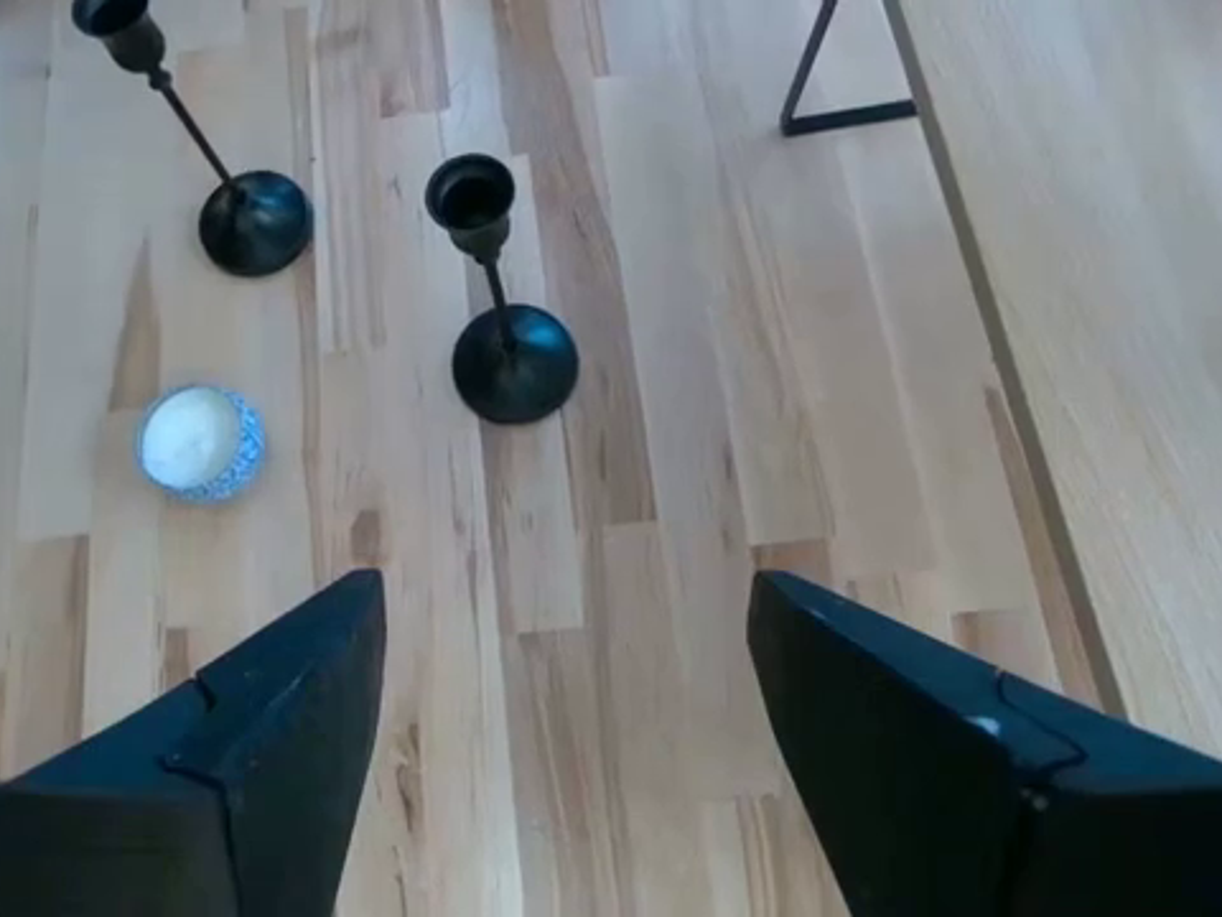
Which direction in the image, down or up, should the black candlestick holder near (260, 212) be moved toward the blue-patterned tealight?
down
left or right: which way must the black candlestick holder near (260, 212) shift to be centred horizontally in the frame?
right
Is the 9.8 centimeters opening of the gripper wide enough for the blue-patterned tealight? (Y/N)
Y.
